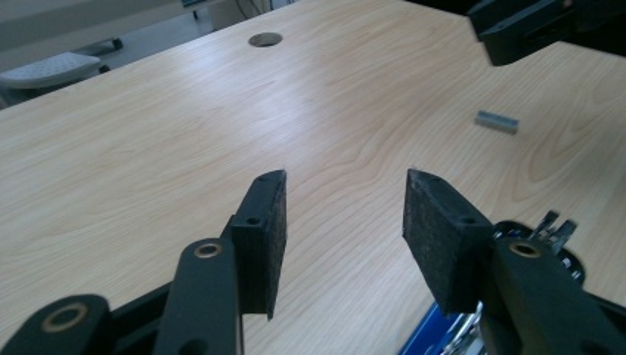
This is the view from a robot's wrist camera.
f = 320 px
Q: Find out if point x=514, y=243 is farther than 1 in from the camera
Yes or no?
A: yes
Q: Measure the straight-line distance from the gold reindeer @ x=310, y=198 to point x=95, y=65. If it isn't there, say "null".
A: null
